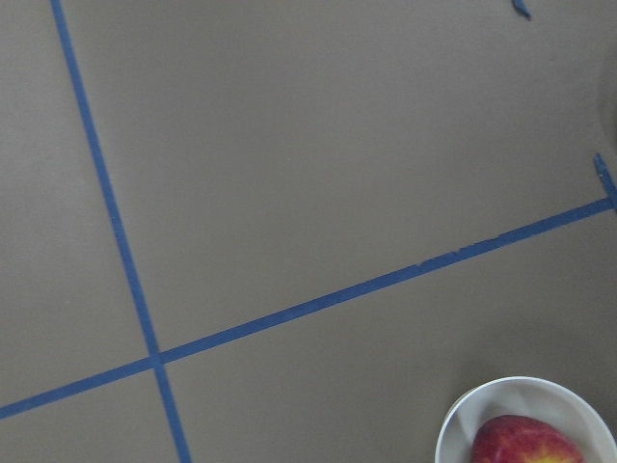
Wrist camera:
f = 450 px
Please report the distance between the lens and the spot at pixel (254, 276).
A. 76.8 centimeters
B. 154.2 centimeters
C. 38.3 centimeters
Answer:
C. 38.3 centimeters
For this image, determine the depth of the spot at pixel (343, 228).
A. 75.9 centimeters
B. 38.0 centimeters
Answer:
B. 38.0 centimeters
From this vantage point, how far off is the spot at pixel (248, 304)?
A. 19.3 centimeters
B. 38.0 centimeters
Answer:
B. 38.0 centimeters
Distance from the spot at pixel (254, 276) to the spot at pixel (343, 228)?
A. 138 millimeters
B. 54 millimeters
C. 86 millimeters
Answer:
C. 86 millimeters
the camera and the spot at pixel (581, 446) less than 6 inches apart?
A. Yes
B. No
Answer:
B. No
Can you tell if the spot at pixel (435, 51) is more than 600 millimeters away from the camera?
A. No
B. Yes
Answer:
A. No
